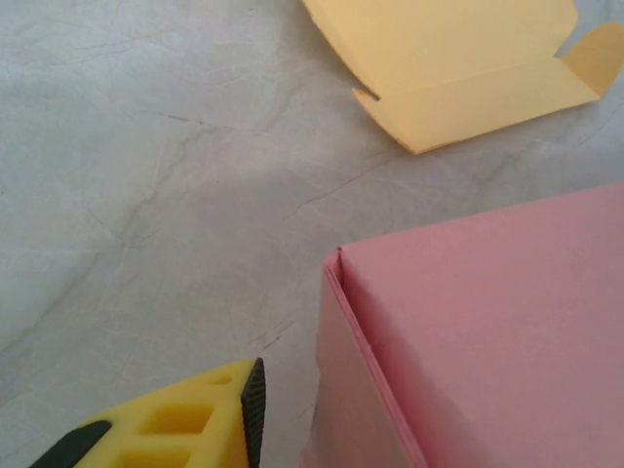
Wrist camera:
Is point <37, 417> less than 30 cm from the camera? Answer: Yes
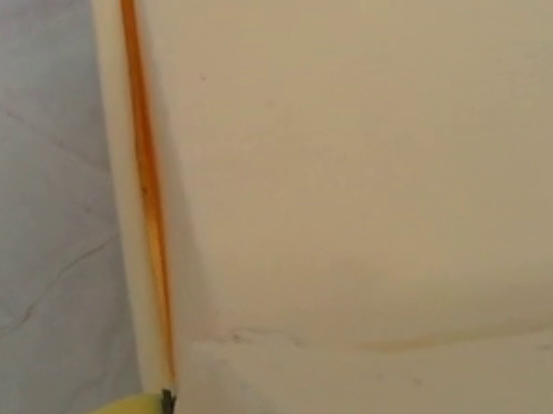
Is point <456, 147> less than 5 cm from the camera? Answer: No
